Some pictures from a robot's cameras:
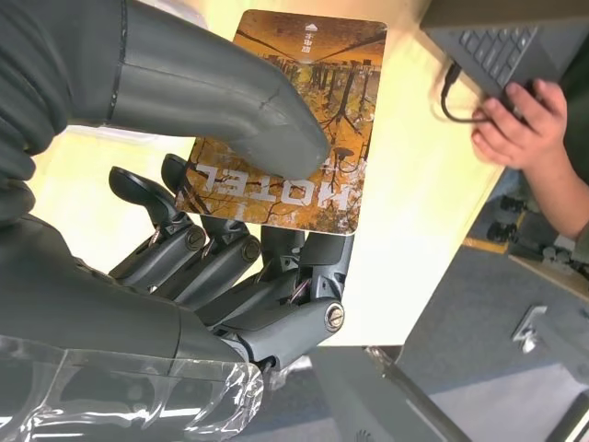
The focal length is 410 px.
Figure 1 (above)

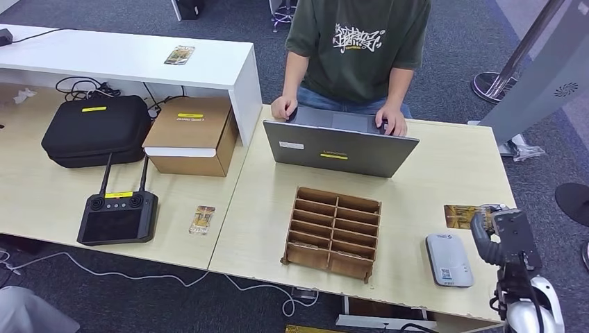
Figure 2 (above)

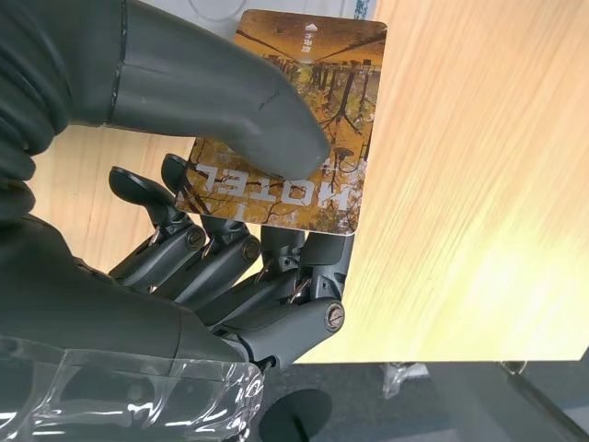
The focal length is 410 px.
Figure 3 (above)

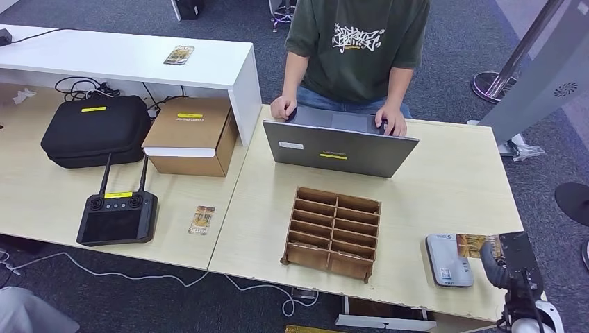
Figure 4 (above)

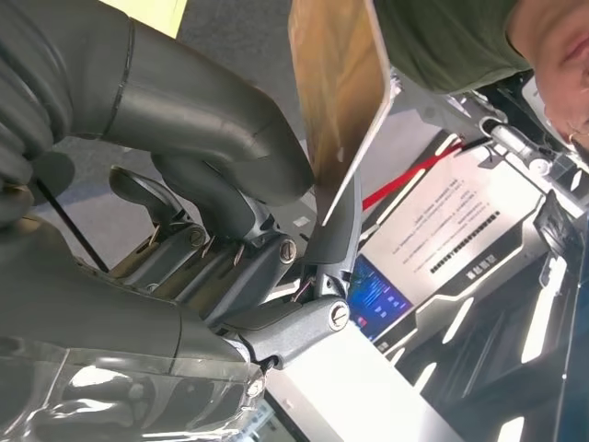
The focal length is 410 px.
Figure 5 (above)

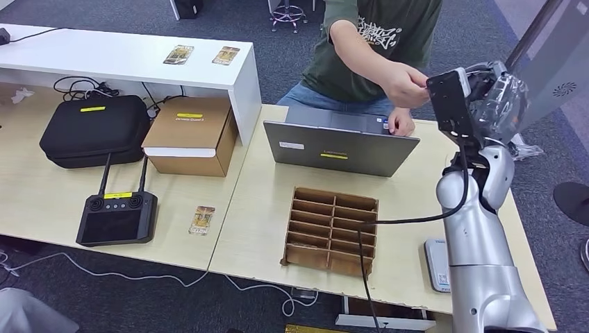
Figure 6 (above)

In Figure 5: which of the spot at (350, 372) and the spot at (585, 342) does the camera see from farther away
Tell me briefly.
The spot at (350, 372) is further.
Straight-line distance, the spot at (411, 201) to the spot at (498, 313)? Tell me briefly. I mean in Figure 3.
Around 19 centimeters, point to point.
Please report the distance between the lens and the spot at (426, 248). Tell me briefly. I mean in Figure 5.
It's roughly 563 centimeters from the lens.
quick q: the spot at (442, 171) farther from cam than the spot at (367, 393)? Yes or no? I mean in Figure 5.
Yes.
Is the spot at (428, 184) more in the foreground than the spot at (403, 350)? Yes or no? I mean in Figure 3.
Yes.
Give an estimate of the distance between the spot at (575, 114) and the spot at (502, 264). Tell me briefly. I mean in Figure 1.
Roughly 229 centimeters in a straight line.
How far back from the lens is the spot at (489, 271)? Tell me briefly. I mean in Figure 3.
Its depth is about 37 centimeters.
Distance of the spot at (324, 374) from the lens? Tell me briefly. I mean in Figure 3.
Around 152 centimeters.
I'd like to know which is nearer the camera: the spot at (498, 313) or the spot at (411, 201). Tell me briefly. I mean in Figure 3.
Going with the spot at (411, 201).
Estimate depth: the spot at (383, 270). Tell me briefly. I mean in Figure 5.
568 centimeters.
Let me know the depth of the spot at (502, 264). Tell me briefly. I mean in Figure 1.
Roughly 264 centimeters.
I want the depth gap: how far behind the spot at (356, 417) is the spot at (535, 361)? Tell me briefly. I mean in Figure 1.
230 centimeters behind.
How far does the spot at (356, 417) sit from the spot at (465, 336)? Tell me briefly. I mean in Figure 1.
I get 167 centimeters.
